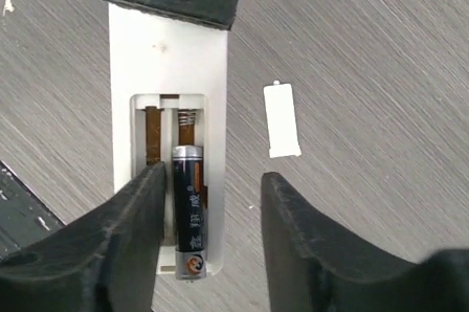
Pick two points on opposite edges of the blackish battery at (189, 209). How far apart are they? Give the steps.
Real span ~ 4.4 cm
Opposite edges: (187, 145), (192, 278)
Span in pixels = sqrt((192 - 187)**2 + (278 - 145)**2) = 133 px
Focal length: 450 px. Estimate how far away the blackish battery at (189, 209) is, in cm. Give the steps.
Distance = focal length * real span / span in pixels = 450 * 4.4 / 133 = 14.9 cm
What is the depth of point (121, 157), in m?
0.141
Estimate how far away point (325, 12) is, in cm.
38.7
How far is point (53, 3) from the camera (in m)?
0.380
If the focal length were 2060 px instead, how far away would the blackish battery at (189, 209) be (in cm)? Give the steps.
Distance = focal length * real span / span in pixels = 2060 * 4.4 / 133 = 68.2 cm
